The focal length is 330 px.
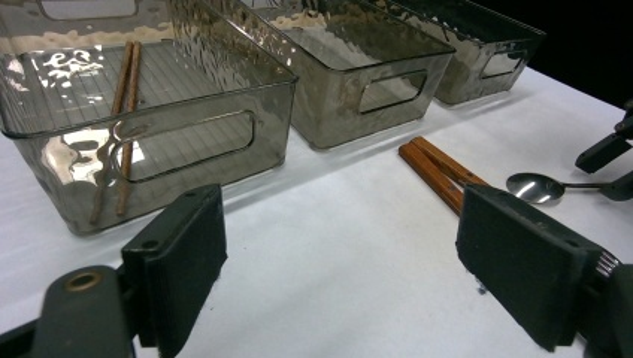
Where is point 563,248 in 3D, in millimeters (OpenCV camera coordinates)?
(50, 14, 65)

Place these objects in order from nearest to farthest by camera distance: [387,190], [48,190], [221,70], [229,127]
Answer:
[48,190]
[387,190]
[229,127]
[221,70]

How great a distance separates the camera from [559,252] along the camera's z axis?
65 mm

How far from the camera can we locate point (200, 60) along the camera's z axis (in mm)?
342

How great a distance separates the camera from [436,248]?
227mm

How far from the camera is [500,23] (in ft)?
1.427

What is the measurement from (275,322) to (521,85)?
491mm

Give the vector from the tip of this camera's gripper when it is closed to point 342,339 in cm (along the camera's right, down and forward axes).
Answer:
(0.4, 7.8, 5.8)

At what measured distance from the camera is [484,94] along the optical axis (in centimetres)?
40.7

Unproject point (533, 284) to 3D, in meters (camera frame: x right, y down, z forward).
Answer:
(0.049, 0.023, 0.072)

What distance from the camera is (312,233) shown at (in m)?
0.220

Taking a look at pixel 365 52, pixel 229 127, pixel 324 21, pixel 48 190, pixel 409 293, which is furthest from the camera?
pixel 324 21

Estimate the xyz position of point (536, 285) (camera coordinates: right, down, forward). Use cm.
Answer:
(4.9, 2.4, 7.1)

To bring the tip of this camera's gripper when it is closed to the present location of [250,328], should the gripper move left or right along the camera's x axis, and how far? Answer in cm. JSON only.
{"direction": "left", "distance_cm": 4.4}

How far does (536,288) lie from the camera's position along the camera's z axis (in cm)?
7.1

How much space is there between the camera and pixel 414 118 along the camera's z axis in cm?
34.2

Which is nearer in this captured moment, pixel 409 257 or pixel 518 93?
pixel 409 257

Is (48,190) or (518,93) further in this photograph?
(518,93)

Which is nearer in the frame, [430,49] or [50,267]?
[50,267]

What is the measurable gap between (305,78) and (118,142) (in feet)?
0.468

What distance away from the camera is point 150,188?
19.6cm

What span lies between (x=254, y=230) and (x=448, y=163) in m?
0.180

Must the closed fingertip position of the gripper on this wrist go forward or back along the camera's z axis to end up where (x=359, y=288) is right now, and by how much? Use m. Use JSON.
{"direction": "forward", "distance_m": 0.082}

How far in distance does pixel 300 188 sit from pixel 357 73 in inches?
3.80

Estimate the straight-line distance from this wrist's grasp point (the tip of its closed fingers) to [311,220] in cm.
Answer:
11.8

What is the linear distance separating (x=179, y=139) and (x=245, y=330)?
6.50 inches

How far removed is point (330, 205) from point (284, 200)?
34 millimetres
